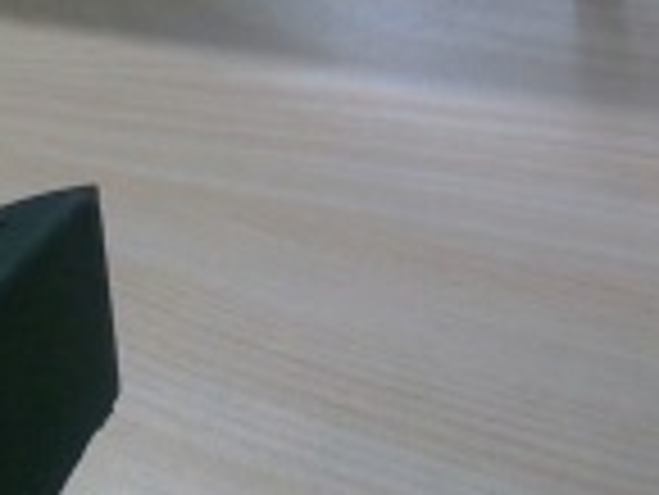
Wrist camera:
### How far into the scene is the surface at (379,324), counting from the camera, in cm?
20.9

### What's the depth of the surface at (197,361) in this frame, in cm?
21.2

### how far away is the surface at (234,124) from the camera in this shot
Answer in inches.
11.0

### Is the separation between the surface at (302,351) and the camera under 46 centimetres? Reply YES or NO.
YES

